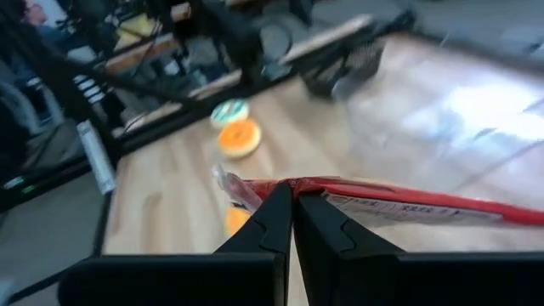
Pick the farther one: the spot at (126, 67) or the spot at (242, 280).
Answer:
the spot at (126, 67)
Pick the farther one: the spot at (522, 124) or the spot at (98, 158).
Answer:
the spot at (98, 158)
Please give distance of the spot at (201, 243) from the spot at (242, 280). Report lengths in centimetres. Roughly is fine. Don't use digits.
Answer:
thirty-seven centimetres
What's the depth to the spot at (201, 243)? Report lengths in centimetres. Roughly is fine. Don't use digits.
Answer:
thirty-eight centimetres
